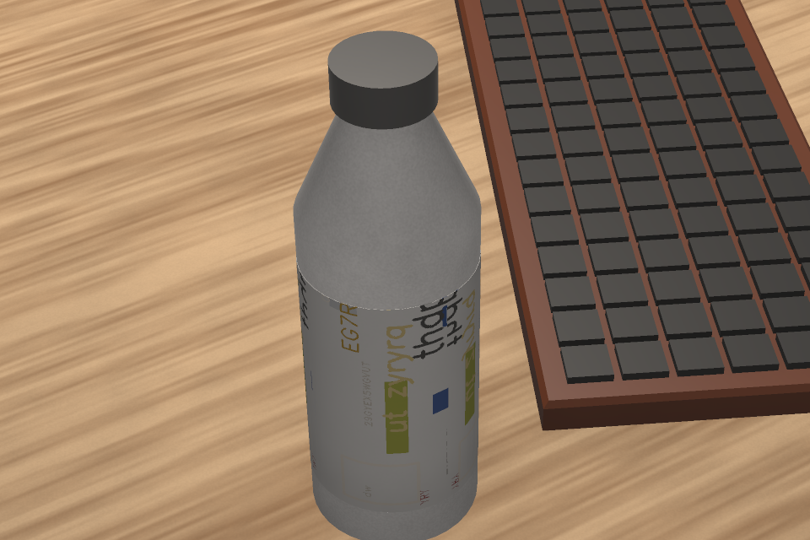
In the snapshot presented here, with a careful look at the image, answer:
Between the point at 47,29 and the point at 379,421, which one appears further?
the point at 47,29

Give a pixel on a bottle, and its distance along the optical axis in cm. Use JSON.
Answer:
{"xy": [389, 299], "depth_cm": 47.7}

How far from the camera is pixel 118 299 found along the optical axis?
63.9 centimetres

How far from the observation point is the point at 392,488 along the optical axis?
0.524 meters

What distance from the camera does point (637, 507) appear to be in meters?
0.551

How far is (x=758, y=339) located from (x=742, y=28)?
219 millimetres

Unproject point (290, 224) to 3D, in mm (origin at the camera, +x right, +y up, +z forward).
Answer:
(-46, 18, 674)

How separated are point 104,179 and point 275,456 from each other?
18.2 cm

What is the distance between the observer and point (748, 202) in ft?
2.148

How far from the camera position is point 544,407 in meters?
0.570

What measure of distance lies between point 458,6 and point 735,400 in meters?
0.285

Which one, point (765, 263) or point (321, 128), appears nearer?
point (765, 263)

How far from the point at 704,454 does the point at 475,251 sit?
133 millimetres

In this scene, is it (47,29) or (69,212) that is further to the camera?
(47,29)

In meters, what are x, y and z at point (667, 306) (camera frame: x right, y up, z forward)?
(0.094, -0.013, 0.604)

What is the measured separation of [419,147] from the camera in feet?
1.522

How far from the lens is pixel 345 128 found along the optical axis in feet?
1.523

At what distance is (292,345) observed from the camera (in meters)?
0.617
